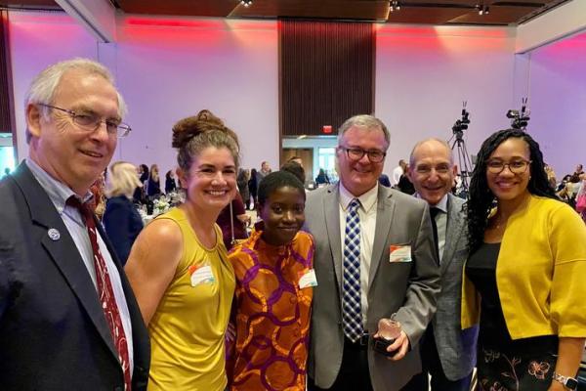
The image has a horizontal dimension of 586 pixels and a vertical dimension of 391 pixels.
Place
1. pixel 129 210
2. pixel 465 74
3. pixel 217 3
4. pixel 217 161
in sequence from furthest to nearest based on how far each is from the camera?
pixel 465 74 → pixel 217 3 → pixel 129 210 → pixel 217 161

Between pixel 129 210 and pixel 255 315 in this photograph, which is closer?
pixel 255 315

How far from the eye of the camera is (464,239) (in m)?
1.88

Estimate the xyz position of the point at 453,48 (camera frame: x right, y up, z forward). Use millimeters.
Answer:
(5288, 4838, 13031)

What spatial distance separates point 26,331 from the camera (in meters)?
0.78

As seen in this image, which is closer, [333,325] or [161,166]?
[333,325]

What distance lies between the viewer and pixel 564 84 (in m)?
13.7

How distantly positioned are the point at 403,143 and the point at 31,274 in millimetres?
13078

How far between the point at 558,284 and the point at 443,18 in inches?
491

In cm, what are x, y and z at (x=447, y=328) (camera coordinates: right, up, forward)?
(72, -62, 185)

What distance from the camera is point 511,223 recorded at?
5.56ft

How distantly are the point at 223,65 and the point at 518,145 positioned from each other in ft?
38.1

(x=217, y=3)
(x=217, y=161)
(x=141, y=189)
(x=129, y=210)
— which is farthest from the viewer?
(x=217, y=3)

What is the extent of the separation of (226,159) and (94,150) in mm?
532

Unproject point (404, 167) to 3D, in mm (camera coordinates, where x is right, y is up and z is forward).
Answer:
(2668, 664, 9445)

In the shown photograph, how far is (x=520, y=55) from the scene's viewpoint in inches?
525

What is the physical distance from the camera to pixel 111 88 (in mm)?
1047

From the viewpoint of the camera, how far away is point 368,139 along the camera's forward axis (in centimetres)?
168

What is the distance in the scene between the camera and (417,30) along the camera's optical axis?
12.9 m

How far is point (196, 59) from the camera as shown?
12.1 m

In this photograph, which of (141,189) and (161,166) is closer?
(141,189)

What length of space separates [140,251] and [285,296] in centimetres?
57

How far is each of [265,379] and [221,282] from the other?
1.42ft
